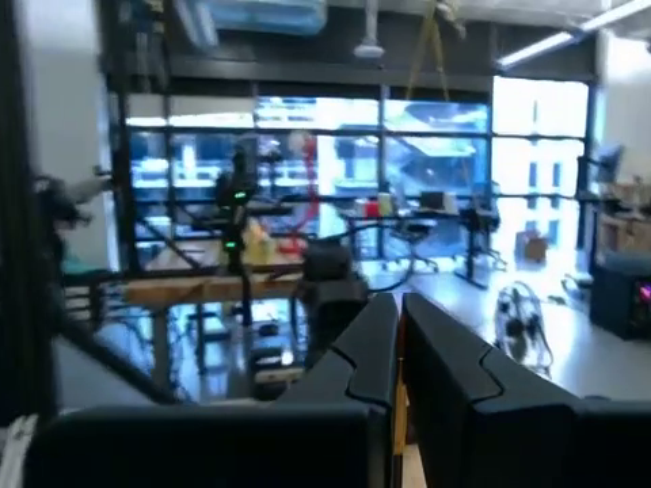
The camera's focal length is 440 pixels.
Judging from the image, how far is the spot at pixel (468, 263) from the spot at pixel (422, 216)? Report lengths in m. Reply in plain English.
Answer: Somewhere around 0.90 m.
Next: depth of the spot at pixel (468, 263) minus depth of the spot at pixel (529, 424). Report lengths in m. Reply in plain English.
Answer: The spot at pixel (468, 263) sits 4.62 m further back.
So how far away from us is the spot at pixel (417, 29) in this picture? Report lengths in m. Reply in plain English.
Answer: Roughly 4.39 m.
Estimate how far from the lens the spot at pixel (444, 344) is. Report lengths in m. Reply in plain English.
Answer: The depth is 0.07 m.
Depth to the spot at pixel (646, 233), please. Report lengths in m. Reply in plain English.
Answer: I'd say 3.18 m.
